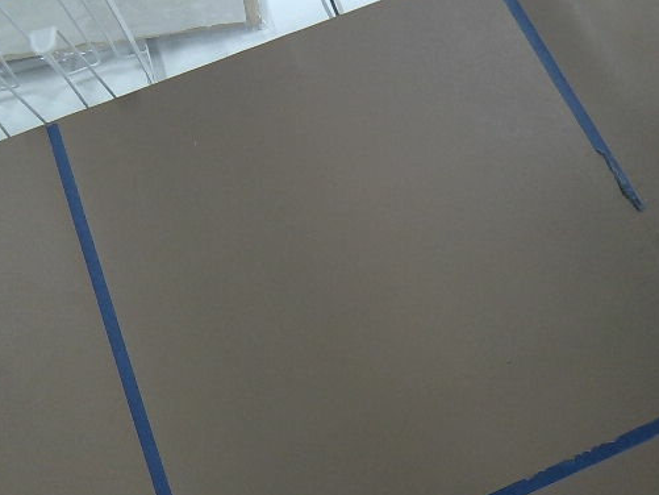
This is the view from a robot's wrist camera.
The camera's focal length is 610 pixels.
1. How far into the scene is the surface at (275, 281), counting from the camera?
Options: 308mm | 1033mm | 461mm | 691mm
461mm
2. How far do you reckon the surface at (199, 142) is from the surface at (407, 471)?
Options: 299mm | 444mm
299mm
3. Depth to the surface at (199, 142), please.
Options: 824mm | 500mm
500mm
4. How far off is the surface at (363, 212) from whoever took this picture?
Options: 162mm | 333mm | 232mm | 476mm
476mm
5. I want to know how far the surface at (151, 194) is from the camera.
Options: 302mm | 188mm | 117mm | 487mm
487mm
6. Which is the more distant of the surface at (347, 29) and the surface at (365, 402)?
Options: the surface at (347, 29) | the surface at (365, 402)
the surface at (347, 29)
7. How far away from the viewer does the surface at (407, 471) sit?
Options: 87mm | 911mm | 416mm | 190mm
416mm
